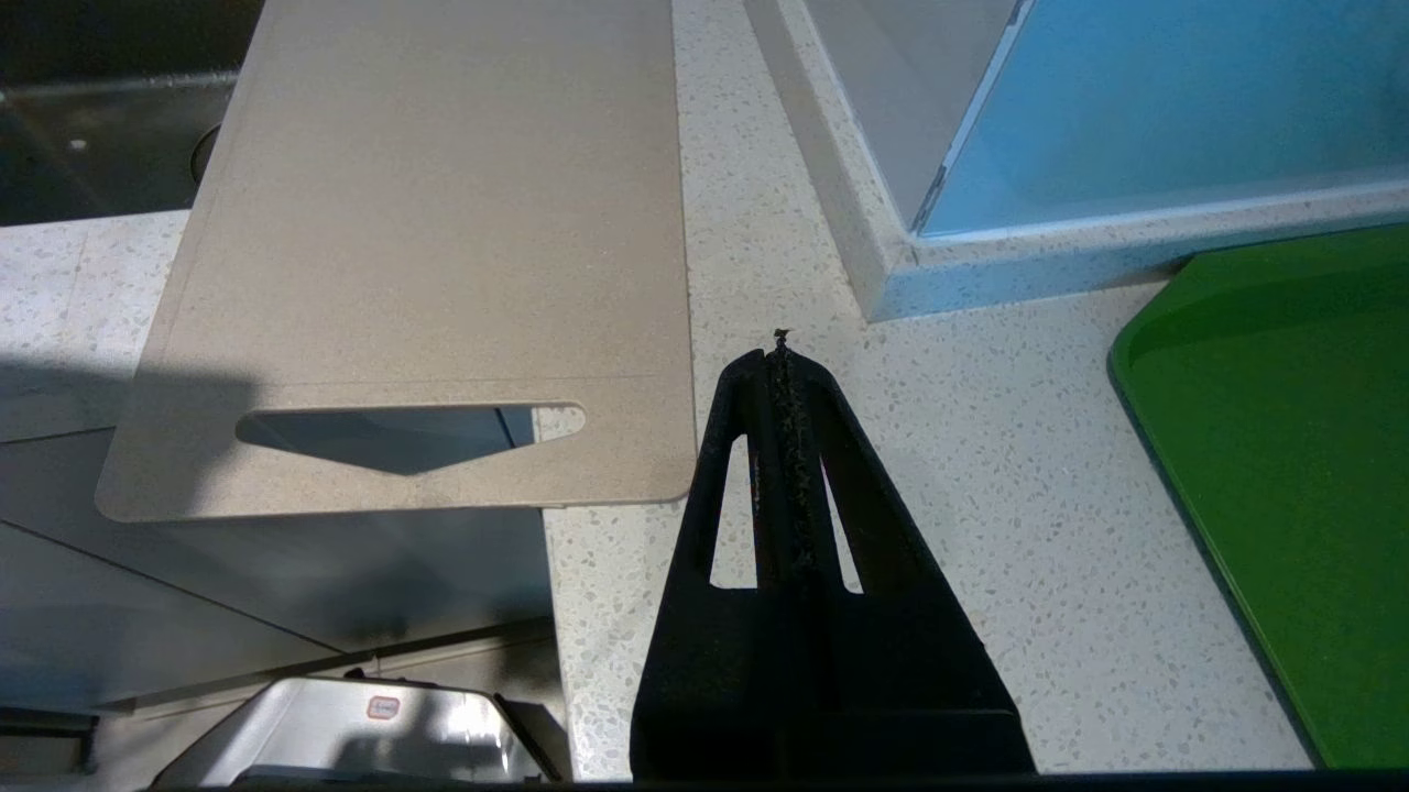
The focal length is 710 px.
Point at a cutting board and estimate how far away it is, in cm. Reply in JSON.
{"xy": [433, 251], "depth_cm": 36.7}
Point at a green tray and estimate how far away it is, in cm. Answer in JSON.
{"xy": [1259, 355], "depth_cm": 36.9}
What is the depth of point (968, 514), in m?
0.320
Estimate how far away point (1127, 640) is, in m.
0.297
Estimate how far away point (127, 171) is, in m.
0.635
